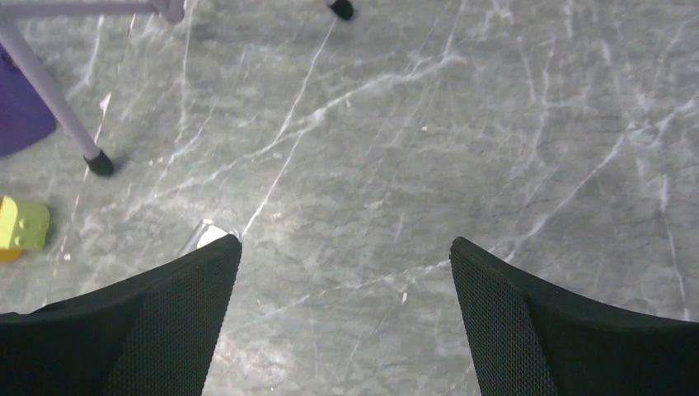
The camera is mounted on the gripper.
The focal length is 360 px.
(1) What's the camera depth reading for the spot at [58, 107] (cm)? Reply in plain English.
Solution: 30.2 cm.
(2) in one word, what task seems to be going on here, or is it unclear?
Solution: unclear
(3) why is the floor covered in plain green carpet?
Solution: it isn't carpet, the floor is grey with white marble-like veins.
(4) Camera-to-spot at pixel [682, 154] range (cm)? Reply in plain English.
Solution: 30.4 cm.
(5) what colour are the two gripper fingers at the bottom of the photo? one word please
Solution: black
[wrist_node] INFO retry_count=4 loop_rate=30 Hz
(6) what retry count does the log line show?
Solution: the log line shows a retry count of 4.
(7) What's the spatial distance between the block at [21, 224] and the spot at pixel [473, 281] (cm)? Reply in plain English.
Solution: roughly 41.1 cm
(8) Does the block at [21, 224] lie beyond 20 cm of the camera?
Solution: Yes
